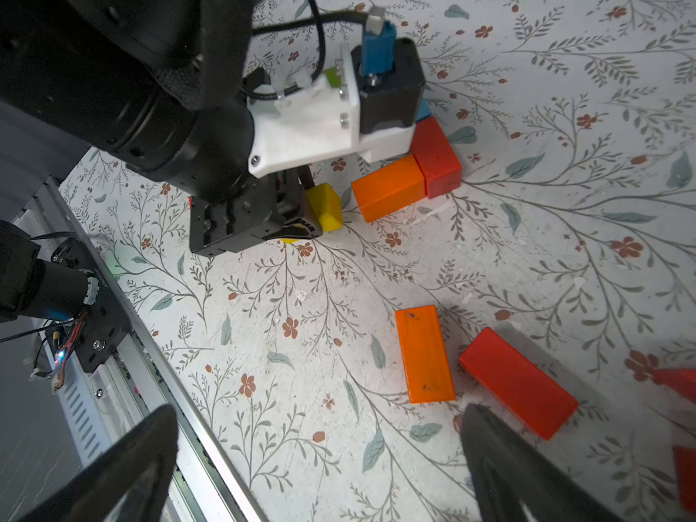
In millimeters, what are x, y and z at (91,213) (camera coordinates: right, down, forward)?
(-398, -69, 419)

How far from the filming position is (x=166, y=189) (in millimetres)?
386

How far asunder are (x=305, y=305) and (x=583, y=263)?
0.221 meters

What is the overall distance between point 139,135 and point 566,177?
0.300 m

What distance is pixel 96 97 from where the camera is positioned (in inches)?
4.34

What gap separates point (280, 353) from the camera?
26.8cm

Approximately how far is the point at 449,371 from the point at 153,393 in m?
0.292

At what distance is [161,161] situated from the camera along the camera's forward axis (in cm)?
14.3

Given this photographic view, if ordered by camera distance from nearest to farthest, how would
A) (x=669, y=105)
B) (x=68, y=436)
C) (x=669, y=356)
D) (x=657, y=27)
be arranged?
1. (x=669, y=356)
2. (x=669, y=105)
3. (x=657, y=27)
4. (x=68, y=436)

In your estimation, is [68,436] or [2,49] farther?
[68,436]

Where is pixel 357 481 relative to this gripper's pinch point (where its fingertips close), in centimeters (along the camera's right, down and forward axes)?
(1.4, 10.4, 12.6)

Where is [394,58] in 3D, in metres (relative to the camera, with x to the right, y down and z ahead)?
(0.023, -0.097, 0.151)

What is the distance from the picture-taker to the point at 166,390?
294mm

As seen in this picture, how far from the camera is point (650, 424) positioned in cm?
19.4

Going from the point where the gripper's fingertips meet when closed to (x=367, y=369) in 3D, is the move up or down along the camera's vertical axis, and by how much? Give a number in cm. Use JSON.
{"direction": "down", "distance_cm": 3.4}

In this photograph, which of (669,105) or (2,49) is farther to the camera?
(669,105)

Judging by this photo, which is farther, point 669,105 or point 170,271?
point 170,271

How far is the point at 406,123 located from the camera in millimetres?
165

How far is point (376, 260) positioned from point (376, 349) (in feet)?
0.243

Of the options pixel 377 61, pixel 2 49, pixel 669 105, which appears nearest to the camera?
pixel 2 49

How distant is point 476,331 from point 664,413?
0.346ft

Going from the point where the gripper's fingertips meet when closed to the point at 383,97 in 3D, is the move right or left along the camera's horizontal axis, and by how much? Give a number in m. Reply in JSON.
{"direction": "right", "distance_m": 0.025}

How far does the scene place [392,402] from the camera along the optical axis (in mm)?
232

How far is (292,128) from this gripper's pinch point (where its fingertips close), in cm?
13.7

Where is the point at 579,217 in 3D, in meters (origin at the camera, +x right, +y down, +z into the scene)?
(0.176, -0.031, 0.240)

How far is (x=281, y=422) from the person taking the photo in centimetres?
24.9

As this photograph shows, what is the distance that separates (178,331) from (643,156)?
1.445ft
